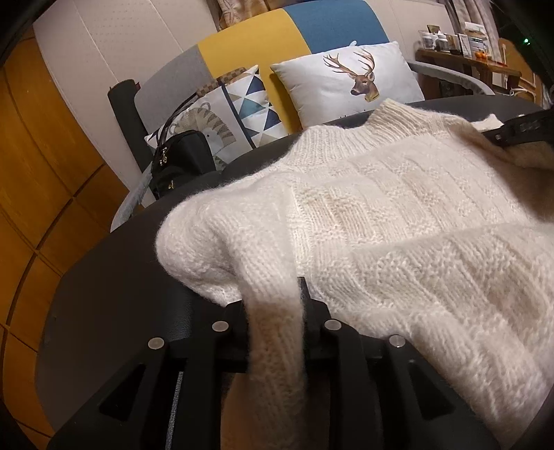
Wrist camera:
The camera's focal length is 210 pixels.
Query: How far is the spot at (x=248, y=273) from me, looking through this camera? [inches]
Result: It's 3.6 in away.
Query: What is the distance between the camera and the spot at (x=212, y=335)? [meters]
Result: About 0.069 m.
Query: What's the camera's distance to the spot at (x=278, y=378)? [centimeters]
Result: Roughly 6.7 cm from the viewpoint.
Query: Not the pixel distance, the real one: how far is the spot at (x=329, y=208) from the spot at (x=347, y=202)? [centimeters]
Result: ~1.2 cm
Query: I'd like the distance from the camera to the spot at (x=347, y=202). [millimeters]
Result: Close to 129 mm.
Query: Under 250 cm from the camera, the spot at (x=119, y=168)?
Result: Yes.
